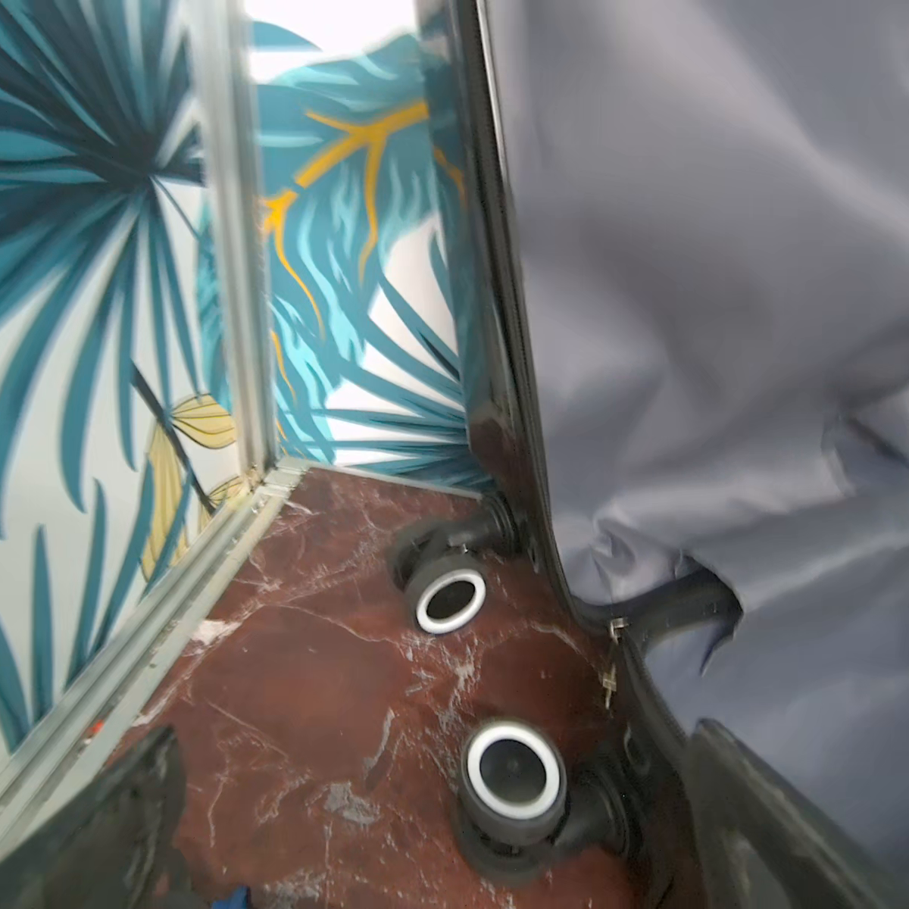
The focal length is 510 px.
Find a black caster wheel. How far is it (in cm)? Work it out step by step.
Pixel: (446, 588)
Edge pixels: (407, 604), (486, 583)
Size in the image = √((486 - 407)² + (604 - 583)²) = 82 px
Physical size ≈ 5.0 cm
Distance from the camera = focal length × physical size / size in the image = 510 × 5.0 / 82 = 31.1 cm
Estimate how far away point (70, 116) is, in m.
0.302
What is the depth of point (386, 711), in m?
0.328
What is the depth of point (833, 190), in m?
0.226
